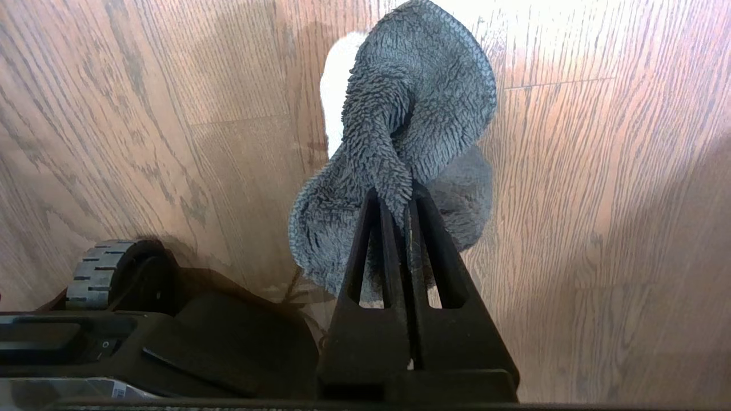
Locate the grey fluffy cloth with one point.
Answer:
(417,102)

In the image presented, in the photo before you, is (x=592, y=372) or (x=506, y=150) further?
(x=592, y=372)

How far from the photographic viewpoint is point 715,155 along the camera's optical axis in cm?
44.7

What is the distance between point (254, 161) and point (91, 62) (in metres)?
0.203

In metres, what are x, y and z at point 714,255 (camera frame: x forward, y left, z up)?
(0.515, -0.494, -0.067)

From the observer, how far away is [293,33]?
0.389 m

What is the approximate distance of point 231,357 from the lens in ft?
1.321

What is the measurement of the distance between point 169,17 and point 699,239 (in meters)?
0.723

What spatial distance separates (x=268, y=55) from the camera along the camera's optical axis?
1.307ft

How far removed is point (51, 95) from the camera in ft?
1.382

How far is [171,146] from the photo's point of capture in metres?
0.448

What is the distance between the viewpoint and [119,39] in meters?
0.392

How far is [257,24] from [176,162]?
198mm

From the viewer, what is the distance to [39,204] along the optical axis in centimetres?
48.9

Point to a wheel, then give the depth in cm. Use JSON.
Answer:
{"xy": [94, 268], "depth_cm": 41.9}

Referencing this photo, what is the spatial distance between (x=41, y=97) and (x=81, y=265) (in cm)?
20.1

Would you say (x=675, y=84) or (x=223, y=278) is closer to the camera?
(x=675, y=84)

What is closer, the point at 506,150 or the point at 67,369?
the point at 67,369

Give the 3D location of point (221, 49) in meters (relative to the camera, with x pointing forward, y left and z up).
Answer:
(0.396, 0.157, 0.172)
